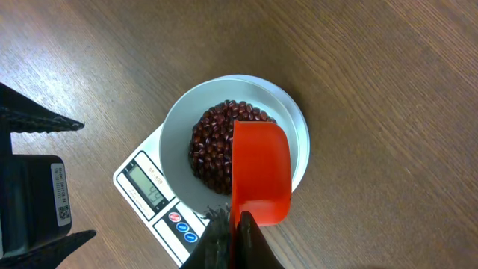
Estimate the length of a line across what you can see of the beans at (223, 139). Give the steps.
True size ≈ 9.0 cm
Endpoints: (200, 178), (246, 103)
Apparent size = √((246 − 200)² + (178 − 103)²) = 88 px
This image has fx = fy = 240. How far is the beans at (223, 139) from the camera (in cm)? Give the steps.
Distance from the camera = focal length × true size / apparent size = 240 × 9.0 / 88 = 24.5 cm
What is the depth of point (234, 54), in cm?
29.2
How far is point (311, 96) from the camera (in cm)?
27.7
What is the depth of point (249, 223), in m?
0.080
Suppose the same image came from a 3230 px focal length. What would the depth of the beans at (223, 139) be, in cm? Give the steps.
Distance from the camera = focal length × true size / apparent size = 3230 × 9.0 / 88 = 330.3 cm
